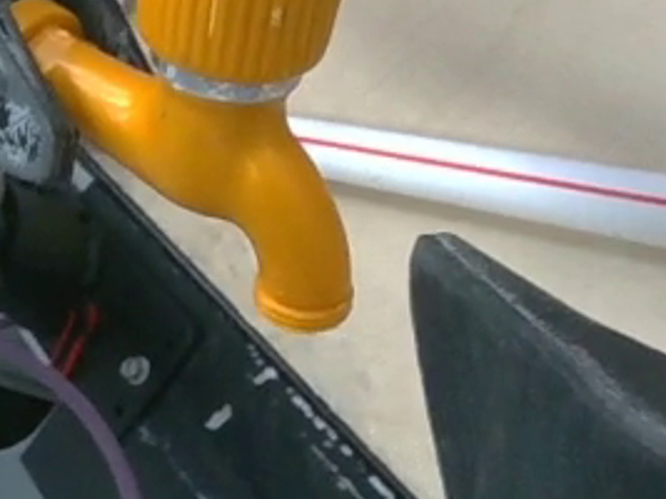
closer: the spot at (632,135) or the spot at (115,193): The spot at (632,135).
nearer of the spot at (654,373) and the spot at (467,113): The spot at (654,373).
line length the spot at (632,135) to the spot at (654,373): 332 mm.
the spot at (210,91) z distance from camera: 195 mm.
viewer distance to the spot at (390,230): 468 mm.
distance from camera to the spot at (412,108): 479 mm.
the spot at (390,230) to the spot at (467,113) dist: 59 mm.
